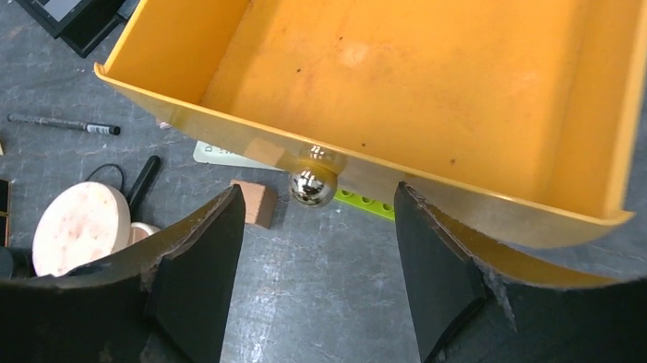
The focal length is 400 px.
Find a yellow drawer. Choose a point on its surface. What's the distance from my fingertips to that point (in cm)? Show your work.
Where the fingertips would meet: pixel (318, 194), depth ≈ 15.0 cm
Yellow drawer: pixel (426, 53), depth ≈ 23.2 cm
Forward = object depth - fingertip depth = 23.2 - 15.0 = 8.2 cm
Right of the fingertips ≈ 6.2 cm
Down from the fingertips ≈ -7.3 cm
Distance = √(forward² + right² + down²) = √(8.2² + 6.2² + (-7.3)²) = 12.6 cm
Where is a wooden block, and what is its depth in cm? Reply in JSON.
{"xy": [260, 196], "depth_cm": 30.0}
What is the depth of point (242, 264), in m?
0.316
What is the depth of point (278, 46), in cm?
25.7
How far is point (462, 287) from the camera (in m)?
0.077
